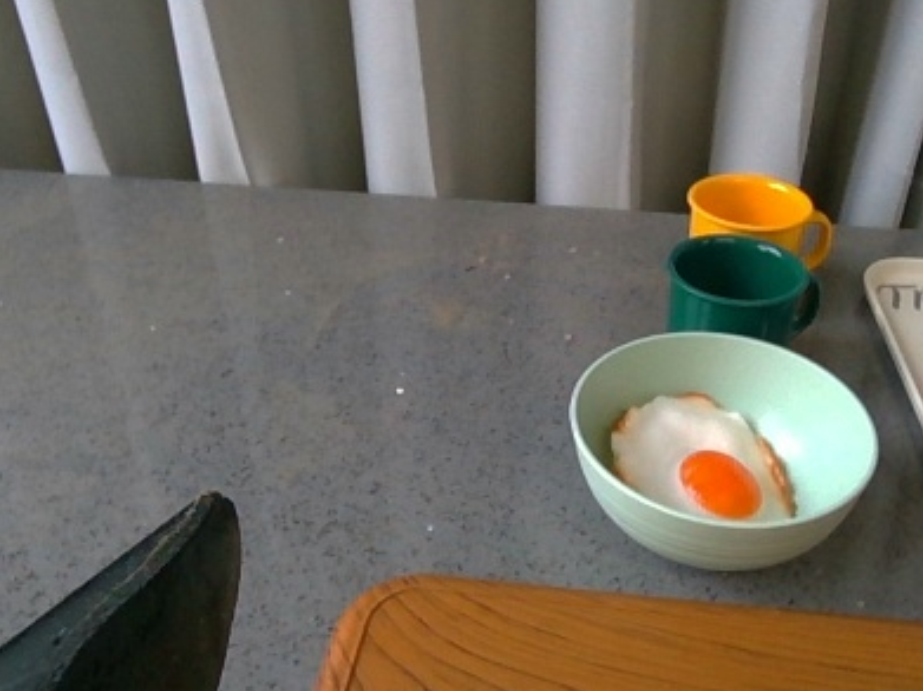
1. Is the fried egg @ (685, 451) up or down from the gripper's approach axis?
down
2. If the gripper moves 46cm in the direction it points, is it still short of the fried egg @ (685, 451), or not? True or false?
false
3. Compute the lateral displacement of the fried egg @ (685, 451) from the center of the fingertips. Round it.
right by 6cm
